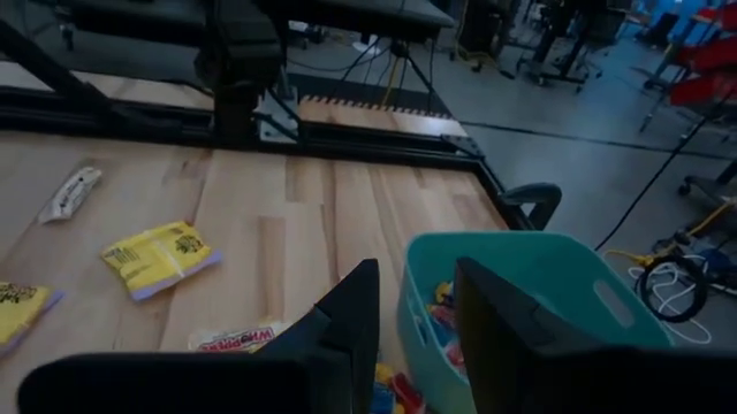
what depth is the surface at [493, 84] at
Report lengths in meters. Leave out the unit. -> 3.81
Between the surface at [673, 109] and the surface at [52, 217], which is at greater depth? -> surface at [673, 109]
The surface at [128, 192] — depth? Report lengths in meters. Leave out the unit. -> 0.40
